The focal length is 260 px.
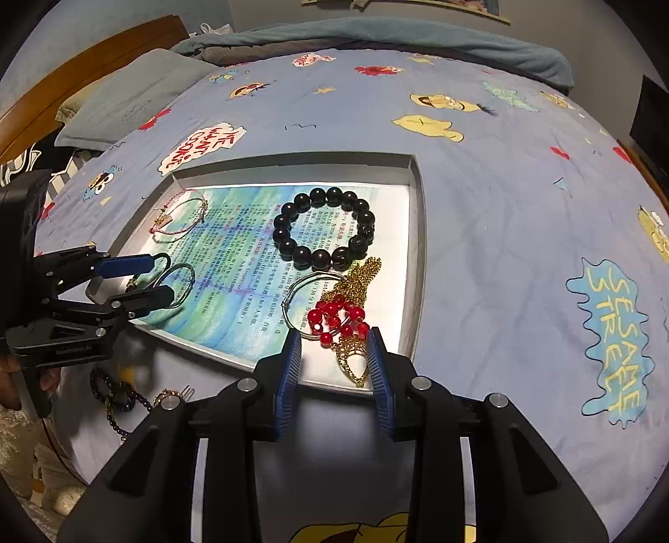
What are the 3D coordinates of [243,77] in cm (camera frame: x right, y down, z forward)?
(-28.2, -62.9, 61.2)

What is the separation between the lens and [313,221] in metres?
0.214

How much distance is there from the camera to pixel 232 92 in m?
0.538

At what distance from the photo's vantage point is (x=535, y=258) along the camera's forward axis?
0.531ft

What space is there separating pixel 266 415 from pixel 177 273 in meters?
0.192

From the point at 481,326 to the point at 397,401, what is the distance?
10.5 cm

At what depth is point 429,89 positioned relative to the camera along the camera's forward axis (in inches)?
15.49

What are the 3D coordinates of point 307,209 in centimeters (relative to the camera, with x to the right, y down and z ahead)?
(-2.1, -5.7, 22.3)

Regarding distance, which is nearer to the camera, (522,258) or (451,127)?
(522,258)

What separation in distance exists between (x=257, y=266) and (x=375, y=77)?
0.549 meters

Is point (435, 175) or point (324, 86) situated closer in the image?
point (435, 175)

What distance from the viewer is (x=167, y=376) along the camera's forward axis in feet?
0.501

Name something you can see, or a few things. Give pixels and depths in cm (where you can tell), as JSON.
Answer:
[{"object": "tray", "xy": [418, 250]}, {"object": "blue cartoon-print bedspread", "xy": [501, 188], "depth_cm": 21.0}, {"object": "gold pendant", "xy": [353, 363], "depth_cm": 14.2}, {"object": "pillow", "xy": [125, 96]}]

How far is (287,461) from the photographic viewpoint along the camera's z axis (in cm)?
11.5

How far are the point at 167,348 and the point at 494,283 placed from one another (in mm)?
248

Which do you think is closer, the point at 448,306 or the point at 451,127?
the point at 448,306

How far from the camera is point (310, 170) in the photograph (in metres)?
0.235

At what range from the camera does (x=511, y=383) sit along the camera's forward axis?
119 mm
